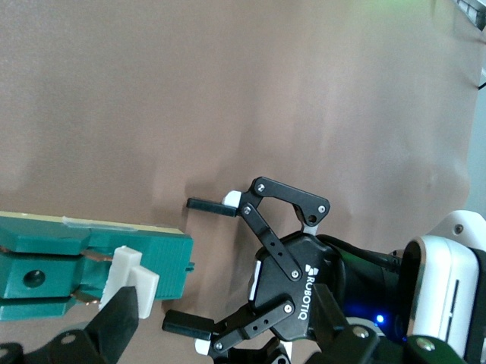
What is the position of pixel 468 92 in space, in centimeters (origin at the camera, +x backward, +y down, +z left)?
(-51.0, -15.9, -39.3)

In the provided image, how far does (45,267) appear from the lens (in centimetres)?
14.3

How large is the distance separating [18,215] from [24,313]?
0.184 ft

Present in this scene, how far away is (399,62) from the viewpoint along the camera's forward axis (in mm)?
382

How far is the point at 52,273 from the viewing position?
0.477 feet

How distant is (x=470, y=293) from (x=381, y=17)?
1.088 feet

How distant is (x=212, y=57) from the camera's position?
0.765ft

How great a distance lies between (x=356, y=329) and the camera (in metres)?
0.10

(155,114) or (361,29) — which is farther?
(361,29)

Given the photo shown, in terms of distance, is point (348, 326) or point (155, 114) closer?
point (348, 326)

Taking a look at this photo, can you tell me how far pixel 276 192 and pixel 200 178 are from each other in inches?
2.53

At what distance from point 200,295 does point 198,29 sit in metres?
0.22

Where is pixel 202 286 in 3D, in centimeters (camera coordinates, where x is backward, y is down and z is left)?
(-25.1, 8.8, 3.6)

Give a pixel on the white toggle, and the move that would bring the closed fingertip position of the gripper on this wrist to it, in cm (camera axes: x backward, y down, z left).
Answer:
[131, 275], offset (1.5, -1.3, 4.7)

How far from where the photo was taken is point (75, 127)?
0.18 meters

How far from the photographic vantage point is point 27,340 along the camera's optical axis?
181 mm

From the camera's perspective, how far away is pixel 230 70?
24.3cm

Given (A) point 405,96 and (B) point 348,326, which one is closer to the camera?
(B) point 348,326
